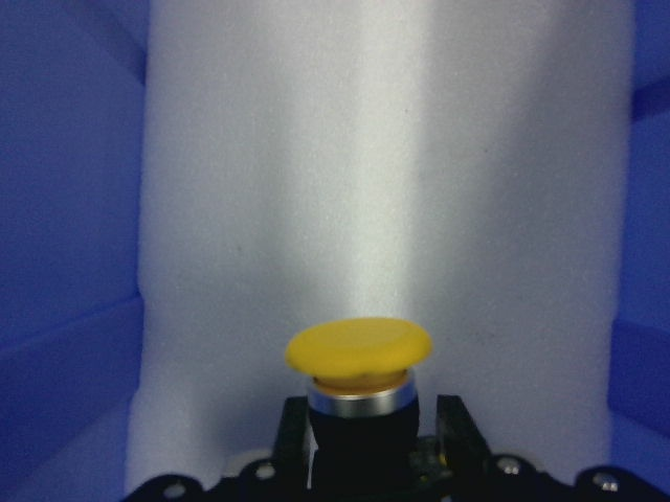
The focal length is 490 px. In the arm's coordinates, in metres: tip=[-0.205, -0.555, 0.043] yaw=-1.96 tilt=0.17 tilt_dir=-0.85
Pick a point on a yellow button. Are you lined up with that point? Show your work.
Yellow button: at (369, 352)
Going straight down, the gripper lands at: (372, 426)
Error right in the picture ≈ -0.003 m
Error up in the picture ≈ 0.027 m
Picture right, in the arm's axes = (cos(yaw), sin(yaw)) = (cos(-1.96), sin(-1.96)) = (-0.379, -0.925)
Picture up, in the arm's axes = (-sin(yaw), cos(yaw)) = (0.925, -0.379)
Move = error right × picture right + error up × picture up = -0.003 × (-0.379, -0.925) + 0.027 × (0.925, -0.379) = (0.026, -0.007) m
New position = tip + move = (-0.205, -0.555) + (0.026, -0.007) = (-0.179, -0.562) m
Length of the move = √(0.026² + (-0.007)²) = 0.027 m
Lined up (within 0.02 m)? 0.027 ≥ 0.02, so no
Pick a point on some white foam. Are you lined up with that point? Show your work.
White foam: at (412, 161)
Going straight down, the gripper lands at: (372, 426)
Error right in the picture ≈ 0.019 m
Error up in the picture ≈ 0.091 m
Picture right, in the arm's axes = (cos(yaw), sin(yaw)) = (cos(-1.96), sin(-1.96)) = (-0.379, -0.925)
Picture up, in the arm's axes = (-sin(yaw), cos(yaw)) = (0.925, -0.379)
Move = error right × picture right + error up × picture up = 0.019 × (-0.379, -0.925) + 0.091 × (0.925, -0.379) = (0.077, -0.052) m
New position = tip + move = (-0.205, -0.555) + (0.077, -0.052) = (-0.128, -0.607) m
Length of the move = √(0.077² + (-0.052)²) = 0.093 m
Lined up (within 0.02 m)? 0.093 ≥ 0.02, so no
